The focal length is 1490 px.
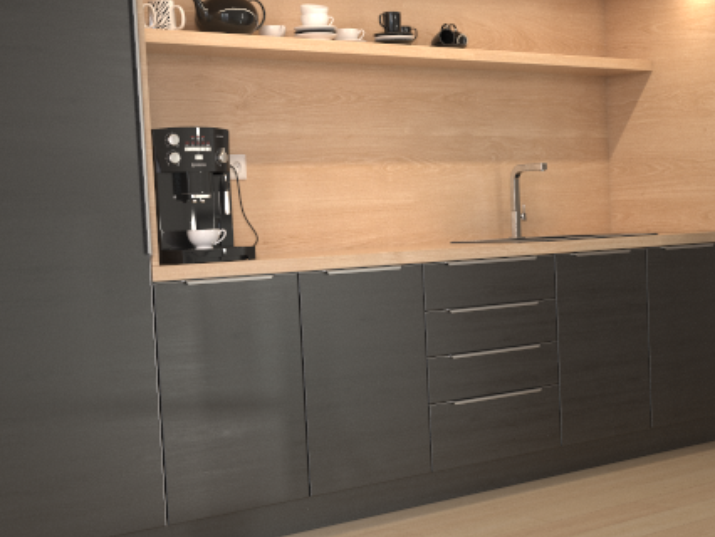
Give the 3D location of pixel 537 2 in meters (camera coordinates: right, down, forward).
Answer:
(0.73, -1.07, 6.03)

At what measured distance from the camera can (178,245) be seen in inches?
175

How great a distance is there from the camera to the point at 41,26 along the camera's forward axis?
403 cm

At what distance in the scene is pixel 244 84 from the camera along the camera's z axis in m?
5.14

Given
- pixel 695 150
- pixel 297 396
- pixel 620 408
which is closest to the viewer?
pixel 297 396

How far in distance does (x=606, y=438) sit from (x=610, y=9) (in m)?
1.89

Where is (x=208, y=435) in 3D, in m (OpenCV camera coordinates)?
(-0.43, 0.48, 4.34)

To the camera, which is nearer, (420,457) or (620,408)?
(420,457)

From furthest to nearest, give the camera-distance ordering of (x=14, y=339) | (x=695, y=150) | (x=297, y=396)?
1. (x=695, y=150)
2. (x=297, y=396)
3. (x=14, y=339)

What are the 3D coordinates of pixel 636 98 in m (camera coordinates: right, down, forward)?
(1.16, -0.71, 6.17)

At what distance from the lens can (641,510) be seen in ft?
15.2

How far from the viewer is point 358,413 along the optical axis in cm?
469

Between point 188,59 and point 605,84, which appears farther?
point 605,84

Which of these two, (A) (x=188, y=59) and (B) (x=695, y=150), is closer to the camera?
(A) (x=188, y=59)

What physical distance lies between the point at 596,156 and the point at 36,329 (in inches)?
117

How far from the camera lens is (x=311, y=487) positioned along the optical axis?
457 centimetres

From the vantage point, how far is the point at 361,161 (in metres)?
5.46

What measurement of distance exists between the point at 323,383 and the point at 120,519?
78cm

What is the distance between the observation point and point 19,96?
157 inches

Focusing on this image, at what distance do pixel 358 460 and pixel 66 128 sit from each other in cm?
139

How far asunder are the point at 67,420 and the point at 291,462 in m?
0.75

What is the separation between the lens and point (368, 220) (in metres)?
5.48

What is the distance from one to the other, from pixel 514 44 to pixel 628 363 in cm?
138
